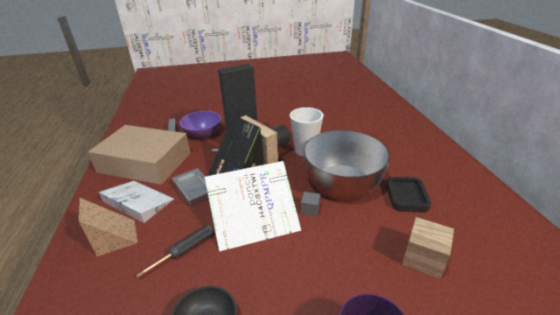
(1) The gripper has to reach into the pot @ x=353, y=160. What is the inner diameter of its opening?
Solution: 149 mm.
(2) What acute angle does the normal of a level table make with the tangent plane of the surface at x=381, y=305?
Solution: 1°.
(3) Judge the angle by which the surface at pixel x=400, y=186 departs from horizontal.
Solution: 1°.
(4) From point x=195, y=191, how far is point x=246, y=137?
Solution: 138 mm.
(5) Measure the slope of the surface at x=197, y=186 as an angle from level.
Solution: 1°.
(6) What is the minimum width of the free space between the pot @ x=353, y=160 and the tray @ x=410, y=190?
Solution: 17 mm.
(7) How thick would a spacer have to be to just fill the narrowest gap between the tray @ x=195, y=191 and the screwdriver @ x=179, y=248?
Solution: 69 mm.
